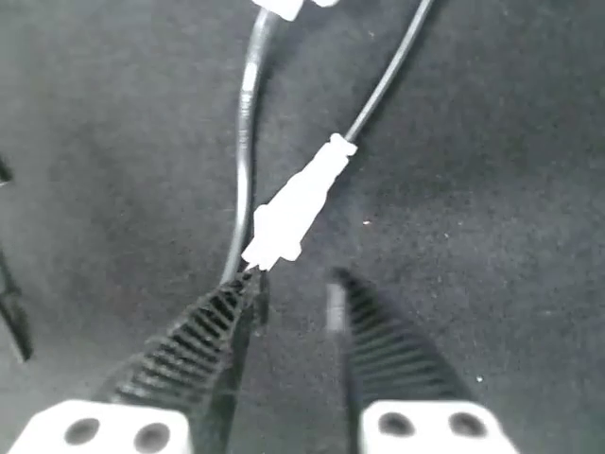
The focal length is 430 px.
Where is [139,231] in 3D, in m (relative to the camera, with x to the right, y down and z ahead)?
(-0.058, 0.004, 0.159)

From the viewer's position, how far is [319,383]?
17.5 centimetres

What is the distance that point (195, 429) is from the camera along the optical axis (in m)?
0.077

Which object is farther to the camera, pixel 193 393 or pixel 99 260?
pixel 99 260

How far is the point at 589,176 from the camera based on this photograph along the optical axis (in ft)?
0.422

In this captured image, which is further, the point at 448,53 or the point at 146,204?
the point at 146,204

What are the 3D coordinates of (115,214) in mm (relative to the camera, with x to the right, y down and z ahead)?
(-66, -3, 157)

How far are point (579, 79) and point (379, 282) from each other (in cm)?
8.5

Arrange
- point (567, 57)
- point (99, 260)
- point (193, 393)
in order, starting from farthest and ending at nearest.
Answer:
point (99, 260) > point (567, 57) > point (193, 393)

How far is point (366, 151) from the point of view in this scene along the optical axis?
0.443 ft

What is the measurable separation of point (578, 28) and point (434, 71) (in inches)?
1.49

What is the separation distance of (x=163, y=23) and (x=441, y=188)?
9.9cm

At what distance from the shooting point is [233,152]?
142mm

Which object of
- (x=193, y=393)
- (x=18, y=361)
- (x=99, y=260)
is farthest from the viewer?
(x=18, y=361)

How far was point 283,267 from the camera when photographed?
0.156 meters

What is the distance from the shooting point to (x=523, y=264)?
5.61 inches

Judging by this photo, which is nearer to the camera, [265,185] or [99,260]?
[265,185]

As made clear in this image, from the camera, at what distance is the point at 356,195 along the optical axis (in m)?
0.141

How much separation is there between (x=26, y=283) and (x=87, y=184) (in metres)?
0.057

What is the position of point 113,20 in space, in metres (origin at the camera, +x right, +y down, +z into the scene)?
(-0.055, -0.061, 0.130)

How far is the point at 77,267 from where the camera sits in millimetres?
169

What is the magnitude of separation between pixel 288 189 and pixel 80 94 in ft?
0.245

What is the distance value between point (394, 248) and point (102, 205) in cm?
10.5
